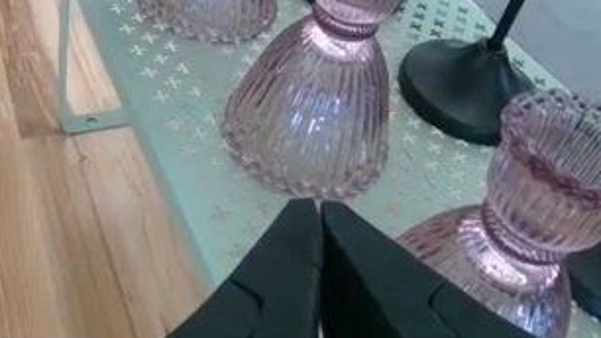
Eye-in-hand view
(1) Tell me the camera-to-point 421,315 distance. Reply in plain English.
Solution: Depth: 69 mm.
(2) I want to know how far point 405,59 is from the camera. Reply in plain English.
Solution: 307 mm or so.
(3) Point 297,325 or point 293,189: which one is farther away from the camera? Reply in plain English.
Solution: I think point 293,189.
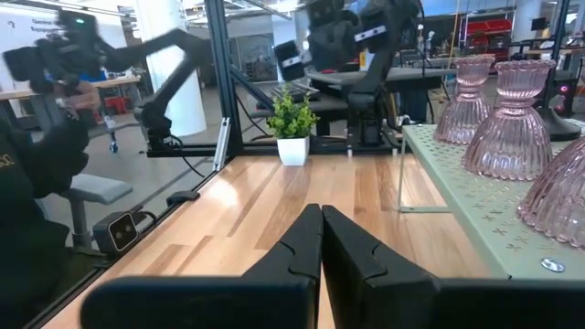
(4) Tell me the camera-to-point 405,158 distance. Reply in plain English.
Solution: Depth: 681 mm.
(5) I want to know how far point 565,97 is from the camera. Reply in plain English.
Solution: 3319 mm or so.
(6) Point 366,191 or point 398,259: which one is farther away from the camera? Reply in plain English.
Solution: I think point 366,191.
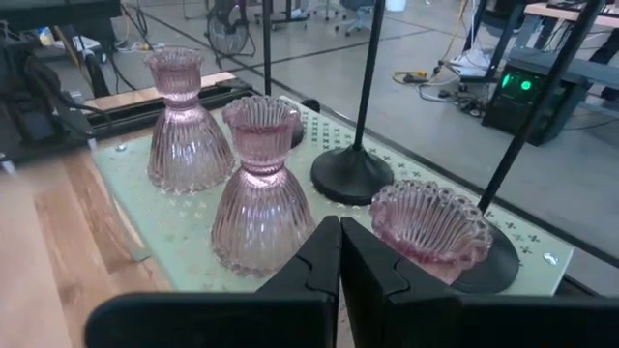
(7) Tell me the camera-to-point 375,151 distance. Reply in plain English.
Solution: Depth: 304 mm.
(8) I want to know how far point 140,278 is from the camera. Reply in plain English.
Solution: 328 mm or so.
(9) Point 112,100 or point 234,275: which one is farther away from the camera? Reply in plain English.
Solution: I think point 112,100.
